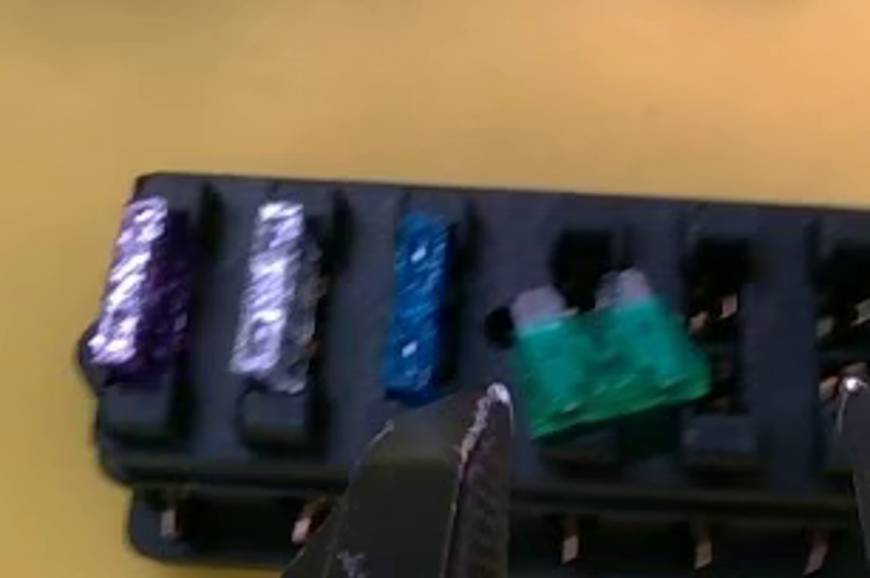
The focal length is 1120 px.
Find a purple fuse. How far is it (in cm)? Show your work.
Pixel: (137, 335)
Opposite edges: (123, 378), (172, 209)
Size in pixels = sqrt((172 - 123)^2 + (378 - 209)^2) = 176 px
Physical size ≈ 2.0 cm
Depth = focal length * physical size / size in pixels = 1120 * 2.0 / 176 = 12.7 cm
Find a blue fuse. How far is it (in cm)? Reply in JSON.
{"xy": [420, 245], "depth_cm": 12.2}
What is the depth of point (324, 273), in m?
0.125
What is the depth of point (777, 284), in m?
0.127
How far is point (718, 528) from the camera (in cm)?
13.0
